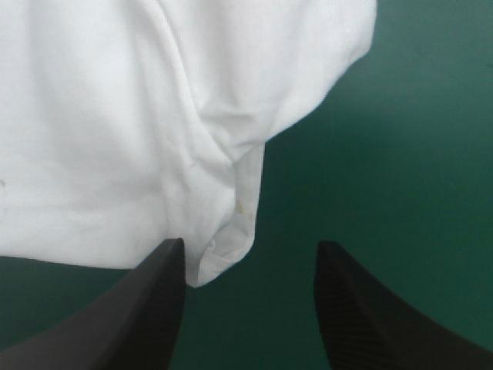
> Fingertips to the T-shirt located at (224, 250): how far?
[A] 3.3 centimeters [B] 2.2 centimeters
A
